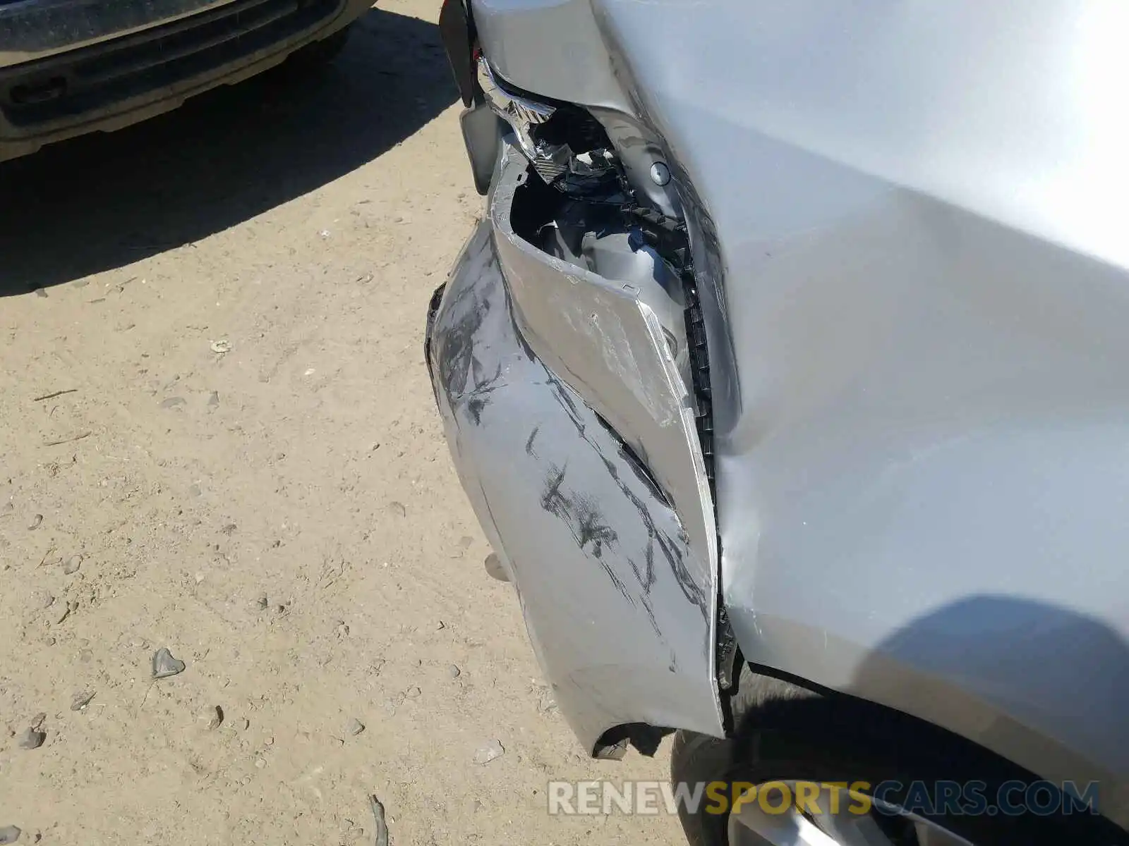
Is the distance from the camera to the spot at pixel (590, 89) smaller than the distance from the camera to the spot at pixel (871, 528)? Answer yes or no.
No
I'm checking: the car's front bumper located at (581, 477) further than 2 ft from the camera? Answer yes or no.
Yes
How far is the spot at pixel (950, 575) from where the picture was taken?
4.0 ft
